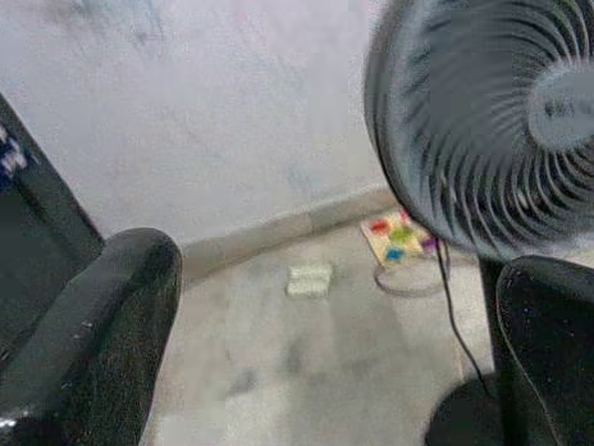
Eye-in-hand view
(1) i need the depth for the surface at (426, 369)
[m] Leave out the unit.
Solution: 0.976
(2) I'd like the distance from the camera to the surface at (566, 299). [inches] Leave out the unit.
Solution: 3.2
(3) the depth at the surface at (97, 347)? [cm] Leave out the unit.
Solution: 6.4
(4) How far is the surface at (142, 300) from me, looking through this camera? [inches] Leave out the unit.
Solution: 3.1
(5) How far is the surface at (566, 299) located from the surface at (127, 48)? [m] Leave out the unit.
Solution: 1.155
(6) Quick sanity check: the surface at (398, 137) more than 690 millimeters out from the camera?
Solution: Nope
